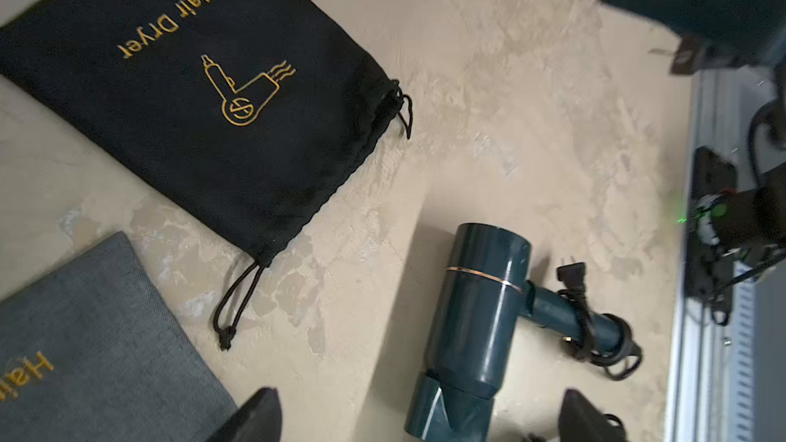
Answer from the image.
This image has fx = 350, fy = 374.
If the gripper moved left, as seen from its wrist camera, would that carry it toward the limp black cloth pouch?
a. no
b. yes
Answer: b
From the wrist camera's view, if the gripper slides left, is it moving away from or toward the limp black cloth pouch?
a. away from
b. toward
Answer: b
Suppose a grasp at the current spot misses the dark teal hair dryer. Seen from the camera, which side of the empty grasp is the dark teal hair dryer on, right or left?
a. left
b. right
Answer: b
